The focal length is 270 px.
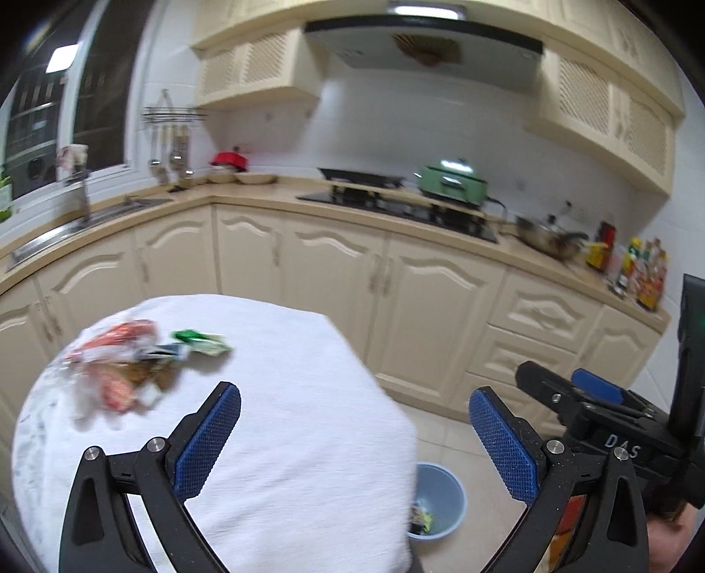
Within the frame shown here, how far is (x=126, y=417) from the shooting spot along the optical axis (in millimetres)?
241

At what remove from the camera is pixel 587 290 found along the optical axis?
2.626 feet

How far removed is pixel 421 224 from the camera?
3.195ft

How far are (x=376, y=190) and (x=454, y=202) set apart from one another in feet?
1.000

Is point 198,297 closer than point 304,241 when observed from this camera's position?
Yes

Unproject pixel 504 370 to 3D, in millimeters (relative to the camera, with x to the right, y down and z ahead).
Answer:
(636, 270, 1088)

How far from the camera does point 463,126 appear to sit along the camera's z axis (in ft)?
3.843

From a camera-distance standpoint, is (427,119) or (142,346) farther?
(427,119)

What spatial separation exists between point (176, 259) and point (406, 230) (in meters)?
0.949

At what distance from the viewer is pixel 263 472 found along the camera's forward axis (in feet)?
0.763

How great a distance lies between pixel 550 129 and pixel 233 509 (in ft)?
5.256

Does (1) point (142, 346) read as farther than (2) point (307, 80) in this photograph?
No

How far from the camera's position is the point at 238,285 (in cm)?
136.3

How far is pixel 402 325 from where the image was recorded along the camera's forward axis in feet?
3.810

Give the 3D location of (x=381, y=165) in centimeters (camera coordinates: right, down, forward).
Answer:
(13.6, -76.1, 140.7)

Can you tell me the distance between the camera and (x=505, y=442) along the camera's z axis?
0.079 m

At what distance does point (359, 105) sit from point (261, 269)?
1033 millimetres

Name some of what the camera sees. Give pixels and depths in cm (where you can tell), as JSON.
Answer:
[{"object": "green pot", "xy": [454, 179], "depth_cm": 91.7}, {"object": "white cloth", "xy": [273, 397], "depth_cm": 32.2}, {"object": "stove", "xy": [397, 205], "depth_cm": 110.5}, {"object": "green wrapper", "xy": [201, 342], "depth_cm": 35.8}, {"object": "sink", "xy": [82, 225]}]
